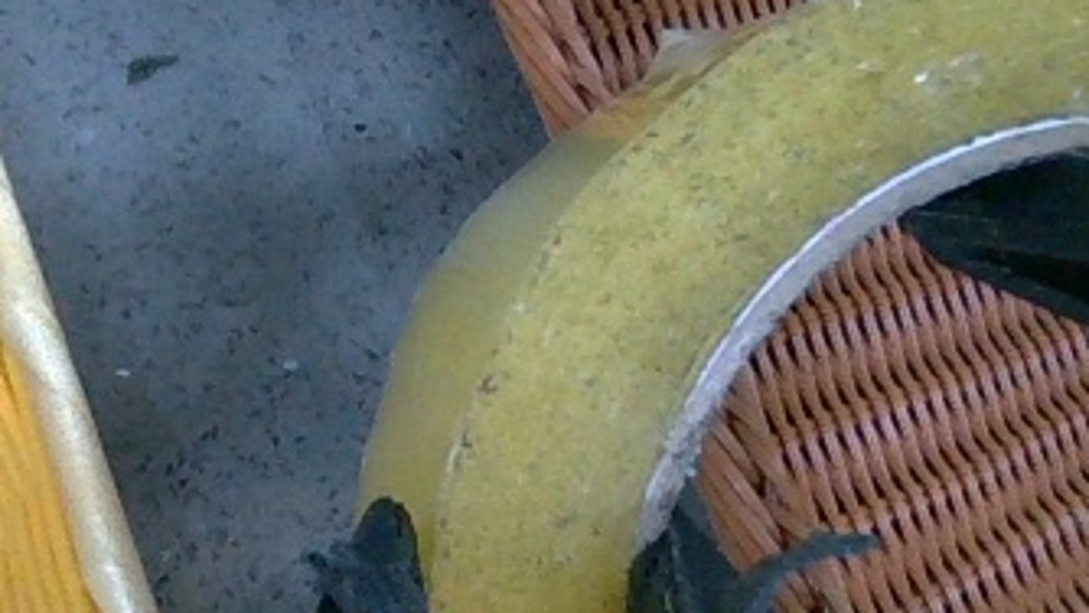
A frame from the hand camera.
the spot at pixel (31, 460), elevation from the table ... 6.2 centimeters.
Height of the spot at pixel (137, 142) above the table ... 0.0 centimeters.
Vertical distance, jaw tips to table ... 18.5 centimeters.
